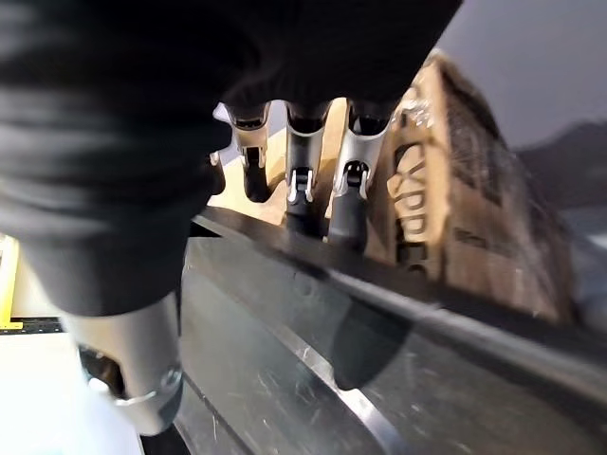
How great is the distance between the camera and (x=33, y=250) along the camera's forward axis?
5.3 centimetres

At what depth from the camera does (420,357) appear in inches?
3.02

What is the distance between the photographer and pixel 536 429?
0.202 feet

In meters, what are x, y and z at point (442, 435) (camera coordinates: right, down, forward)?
(0.040, 0.050, 0.078)

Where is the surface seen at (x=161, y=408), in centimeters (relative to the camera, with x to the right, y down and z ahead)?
(-3.6, 4.6, 8.4)

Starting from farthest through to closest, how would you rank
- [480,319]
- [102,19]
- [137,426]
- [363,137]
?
[363,137] > [137,426] > [480,319] > [102,19]

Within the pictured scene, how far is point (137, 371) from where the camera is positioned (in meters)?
0.074

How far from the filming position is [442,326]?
6.8 centimetres

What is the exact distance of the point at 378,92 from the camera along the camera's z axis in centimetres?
8.3

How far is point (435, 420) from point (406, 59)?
9.1 centimetres

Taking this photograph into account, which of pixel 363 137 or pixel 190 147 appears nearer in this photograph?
pixel 190 147

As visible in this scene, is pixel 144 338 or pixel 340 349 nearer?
pixel 144 338

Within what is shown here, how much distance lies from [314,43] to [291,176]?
0.082 meters

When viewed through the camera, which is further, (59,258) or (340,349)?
(340,349)

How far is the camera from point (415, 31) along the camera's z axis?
0.206 ft

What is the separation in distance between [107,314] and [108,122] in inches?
1.56

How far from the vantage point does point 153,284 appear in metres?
0.064

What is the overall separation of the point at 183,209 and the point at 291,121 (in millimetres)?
78

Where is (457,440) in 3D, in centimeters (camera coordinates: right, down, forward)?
(4.2, 5.0, 7.5)

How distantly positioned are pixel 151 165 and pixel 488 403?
86mm

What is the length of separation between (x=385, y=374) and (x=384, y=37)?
0.085 metres

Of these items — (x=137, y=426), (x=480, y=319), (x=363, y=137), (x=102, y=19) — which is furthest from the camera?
(x=363, y=137)

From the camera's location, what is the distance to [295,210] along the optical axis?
149 mm
